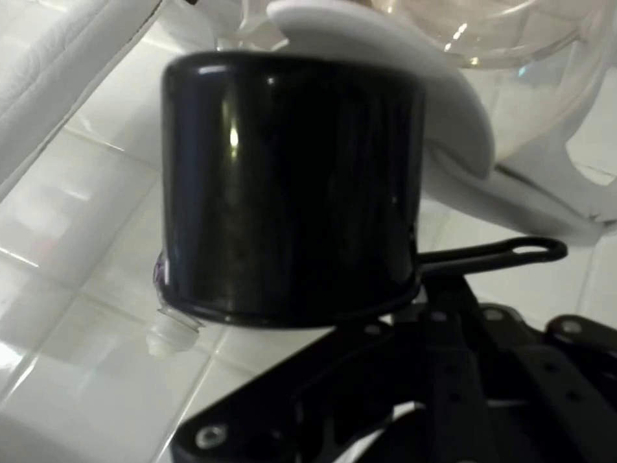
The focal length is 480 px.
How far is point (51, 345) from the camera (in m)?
0.320
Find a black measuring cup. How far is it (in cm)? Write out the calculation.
Position in the image: (292, 194)
Edges: (359, 319), (367, 65)
Apparent size = √((367 − 359)² + (319 − 65)²) = 254 px
Physical size ≈ 6.2 cm
Depth = focal length × physical size ÷ apparent size = 480 × 6.2 ÷ 254 = 11.7 cm
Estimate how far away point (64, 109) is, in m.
0.312
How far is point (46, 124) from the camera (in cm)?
30.5
